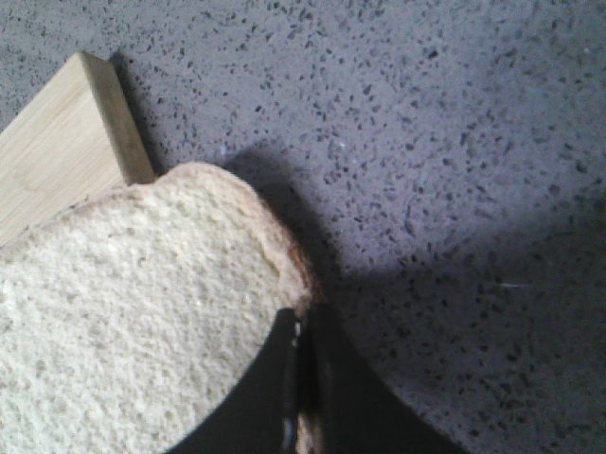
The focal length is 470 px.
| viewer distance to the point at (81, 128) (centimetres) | 18.2 |
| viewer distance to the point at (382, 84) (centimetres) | 14.0 |
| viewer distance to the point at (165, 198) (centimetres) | 13.1 |
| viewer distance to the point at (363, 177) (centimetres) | 14.0 |
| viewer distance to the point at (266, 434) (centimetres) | 6.5 |
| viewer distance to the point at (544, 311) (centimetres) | 11.3 |
